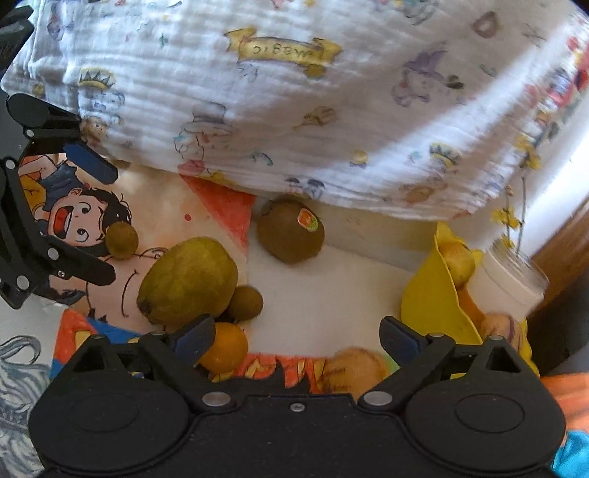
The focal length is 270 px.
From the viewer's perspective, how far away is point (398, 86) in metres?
0.176

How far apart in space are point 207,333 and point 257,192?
0.554 feet

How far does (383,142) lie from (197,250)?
0.567 ft

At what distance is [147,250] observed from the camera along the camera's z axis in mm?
196

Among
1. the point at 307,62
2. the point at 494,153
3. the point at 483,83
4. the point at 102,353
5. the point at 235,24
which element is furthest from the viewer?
the point at 494,153

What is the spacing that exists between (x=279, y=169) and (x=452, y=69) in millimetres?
179

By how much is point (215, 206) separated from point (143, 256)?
0.286 feet

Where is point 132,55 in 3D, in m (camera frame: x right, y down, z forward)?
(-0.106, -0.128, 0.118)

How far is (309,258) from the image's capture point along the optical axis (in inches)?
11.53

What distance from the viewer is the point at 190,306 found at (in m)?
0.148

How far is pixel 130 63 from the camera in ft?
0.401

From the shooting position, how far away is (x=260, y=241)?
0.865 feet

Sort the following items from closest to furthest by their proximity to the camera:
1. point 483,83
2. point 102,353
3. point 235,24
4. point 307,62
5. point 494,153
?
point 102,353, point 235,24, point 307,62, point 483,83, point 494,153

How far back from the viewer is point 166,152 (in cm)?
18.8

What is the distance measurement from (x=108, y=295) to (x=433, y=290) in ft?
0.896

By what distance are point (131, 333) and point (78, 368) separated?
0.100 metres

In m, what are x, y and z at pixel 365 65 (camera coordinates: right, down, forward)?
(0.045, -0.126, 0.149)

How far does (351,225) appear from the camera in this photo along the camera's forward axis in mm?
314

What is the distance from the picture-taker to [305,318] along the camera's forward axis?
9.37 inches

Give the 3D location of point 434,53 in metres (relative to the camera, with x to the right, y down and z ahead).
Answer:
(0.106, -0.156, 0.151)

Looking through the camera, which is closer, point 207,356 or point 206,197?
point 207,356

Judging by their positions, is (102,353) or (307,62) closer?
(102,353)

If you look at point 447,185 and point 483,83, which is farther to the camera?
point 447,185
